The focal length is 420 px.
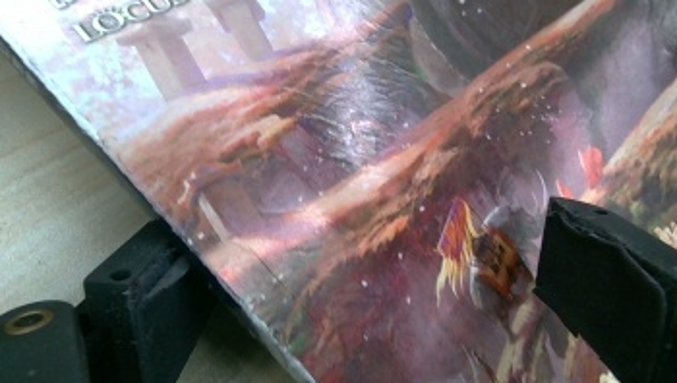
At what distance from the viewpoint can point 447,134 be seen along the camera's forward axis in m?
0.095

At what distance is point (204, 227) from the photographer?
70mm

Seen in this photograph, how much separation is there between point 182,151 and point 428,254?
53mm

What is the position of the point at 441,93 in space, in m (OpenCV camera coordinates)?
(0.024, -0.023, 0.098)

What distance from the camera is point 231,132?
0.075 meters

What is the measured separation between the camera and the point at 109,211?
0.103m

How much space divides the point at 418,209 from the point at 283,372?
0.050m

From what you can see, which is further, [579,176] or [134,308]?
[579,176]

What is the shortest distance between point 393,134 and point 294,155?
0.073 feet

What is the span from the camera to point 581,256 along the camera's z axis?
2.92 inches

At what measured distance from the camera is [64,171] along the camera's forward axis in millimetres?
104

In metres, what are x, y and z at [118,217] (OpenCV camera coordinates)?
(-0.053, 0.006, 0.103)

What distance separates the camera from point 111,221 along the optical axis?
102 mm

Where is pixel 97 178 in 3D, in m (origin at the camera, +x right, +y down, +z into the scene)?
(-0.060, -0.003, 0.106)

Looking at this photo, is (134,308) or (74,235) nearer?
(134,308)

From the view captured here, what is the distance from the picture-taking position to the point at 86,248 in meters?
0.097

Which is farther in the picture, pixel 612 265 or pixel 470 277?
pixel 470 277

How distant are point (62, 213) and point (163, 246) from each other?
0.045 metres

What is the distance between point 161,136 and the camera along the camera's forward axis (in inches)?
2.79

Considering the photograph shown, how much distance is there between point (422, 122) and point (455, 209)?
0.021m
